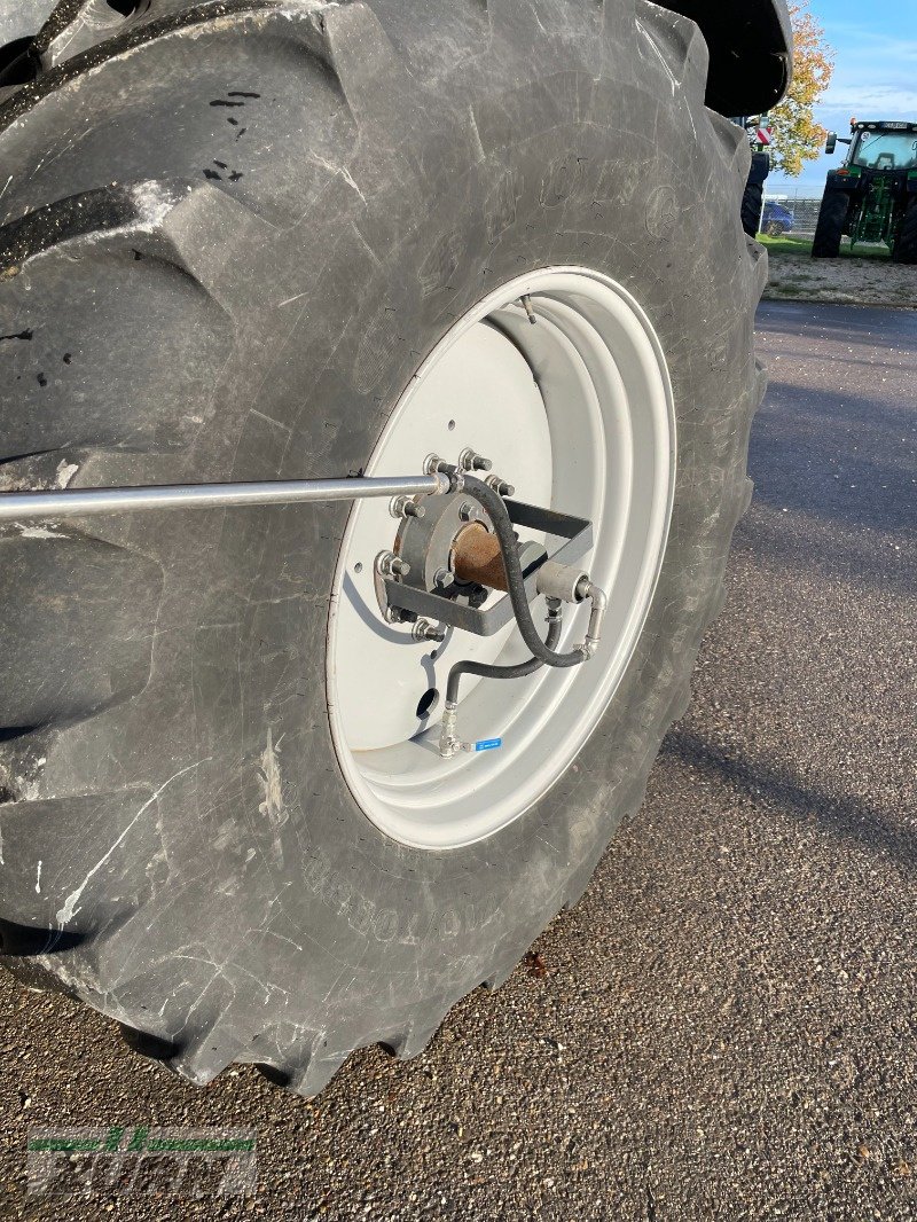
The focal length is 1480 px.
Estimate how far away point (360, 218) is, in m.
1.80
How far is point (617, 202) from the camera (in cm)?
221.8
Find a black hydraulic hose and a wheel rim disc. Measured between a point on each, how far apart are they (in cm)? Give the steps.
Black hydraulic hose: at (514, 570), depth ≈ 221.6 cm
Wheel rim disc: at (551, 459), depth ≈ 276.9 cm
Gap across the image ≈ 24.1 cm
Depth gap = 276.9 − 221.6 = 55.3 cm
Straight-line distance = √(gap across the image² + depth gap²) = √(24.1² + 55.3²) = 60.3 cm
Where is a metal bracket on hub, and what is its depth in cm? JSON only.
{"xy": [504, 606], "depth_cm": 227.4}
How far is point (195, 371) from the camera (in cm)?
170.5
